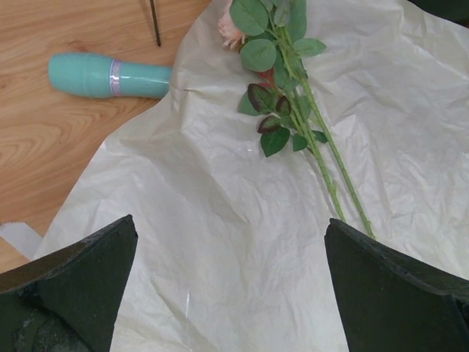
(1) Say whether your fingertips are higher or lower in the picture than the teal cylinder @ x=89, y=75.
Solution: lower
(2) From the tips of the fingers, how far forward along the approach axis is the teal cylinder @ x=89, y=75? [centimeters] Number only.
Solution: 20.7
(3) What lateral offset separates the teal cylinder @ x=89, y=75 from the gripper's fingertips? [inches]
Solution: 5.6 to the left
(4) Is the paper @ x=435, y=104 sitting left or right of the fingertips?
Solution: right
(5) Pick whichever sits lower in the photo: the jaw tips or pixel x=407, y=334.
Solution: pixel x=407, y=334
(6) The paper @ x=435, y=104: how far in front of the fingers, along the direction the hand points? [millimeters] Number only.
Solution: 235
